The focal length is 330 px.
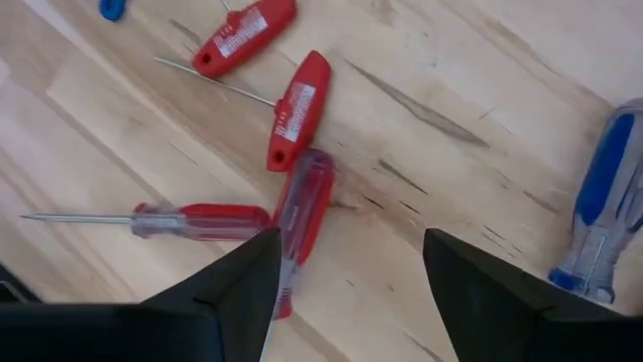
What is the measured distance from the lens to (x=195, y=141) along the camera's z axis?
0.740 ft

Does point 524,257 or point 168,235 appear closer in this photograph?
point 524,257

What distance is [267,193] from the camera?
0.220m

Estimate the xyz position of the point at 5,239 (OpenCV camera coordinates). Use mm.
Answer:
(-257, 46, 261)

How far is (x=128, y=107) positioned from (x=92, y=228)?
9.7cm

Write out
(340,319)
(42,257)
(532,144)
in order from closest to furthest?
(532,144)
(340,319)
(42,257)

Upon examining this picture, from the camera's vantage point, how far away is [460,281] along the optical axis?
0.082m

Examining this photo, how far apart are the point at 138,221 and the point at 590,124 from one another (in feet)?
0.936

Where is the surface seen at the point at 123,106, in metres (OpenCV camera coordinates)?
(-0.145, -0.056, 0.233)

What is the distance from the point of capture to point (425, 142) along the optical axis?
0.200m

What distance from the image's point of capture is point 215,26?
0.709ft

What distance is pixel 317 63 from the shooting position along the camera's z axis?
0.195 metres

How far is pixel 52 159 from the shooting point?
0.247 metres

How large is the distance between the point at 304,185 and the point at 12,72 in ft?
0.816

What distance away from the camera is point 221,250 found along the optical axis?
0.752ft

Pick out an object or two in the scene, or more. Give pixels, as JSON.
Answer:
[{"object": "clear red-handled screwdriver", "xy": [302, 215]}]

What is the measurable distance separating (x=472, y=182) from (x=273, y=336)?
0.169 m

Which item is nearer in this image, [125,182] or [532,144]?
[532,144]
